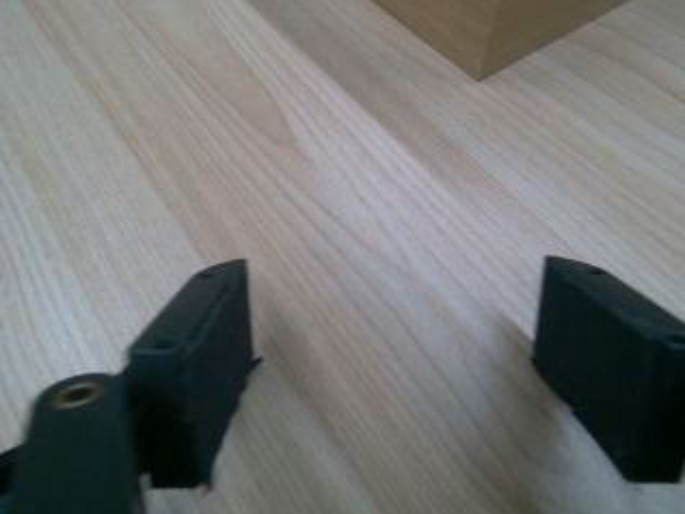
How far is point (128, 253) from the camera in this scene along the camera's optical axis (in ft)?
0.392

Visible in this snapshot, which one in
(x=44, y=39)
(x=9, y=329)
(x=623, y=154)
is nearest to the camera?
(x=9, y=329)

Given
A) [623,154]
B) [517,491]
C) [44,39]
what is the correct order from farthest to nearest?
[44,39]
[623,154]
[517,491]

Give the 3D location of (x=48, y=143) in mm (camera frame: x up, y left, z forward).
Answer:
(33, 86, 140)

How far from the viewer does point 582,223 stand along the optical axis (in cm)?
12.0

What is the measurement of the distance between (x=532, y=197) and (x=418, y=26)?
0.075 metres

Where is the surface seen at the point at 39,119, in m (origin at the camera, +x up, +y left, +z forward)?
(0.042, 0.092, 0.145)

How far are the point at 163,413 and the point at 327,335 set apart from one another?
0.049 meters

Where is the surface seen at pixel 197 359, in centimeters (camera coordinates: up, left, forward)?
(-1.4, 2.0, 6.5)

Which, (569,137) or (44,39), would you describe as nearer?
(569,137)

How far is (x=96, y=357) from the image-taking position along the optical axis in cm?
10.6

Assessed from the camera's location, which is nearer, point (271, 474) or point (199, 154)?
point (271, 474)

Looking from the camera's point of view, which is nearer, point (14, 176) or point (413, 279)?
point (413, 279)

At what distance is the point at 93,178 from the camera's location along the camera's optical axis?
0.133 m

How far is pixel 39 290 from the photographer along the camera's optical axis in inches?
4.54

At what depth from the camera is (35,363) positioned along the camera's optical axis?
4.18 inches

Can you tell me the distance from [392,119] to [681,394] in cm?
10.4

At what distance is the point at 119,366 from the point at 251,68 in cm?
10.1

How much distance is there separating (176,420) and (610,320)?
6.3 cm

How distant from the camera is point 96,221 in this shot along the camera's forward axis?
12.5cm

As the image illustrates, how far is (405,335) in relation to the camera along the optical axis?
106mm

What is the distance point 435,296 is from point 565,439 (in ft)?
0.131

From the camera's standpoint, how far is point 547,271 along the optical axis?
8.4cm
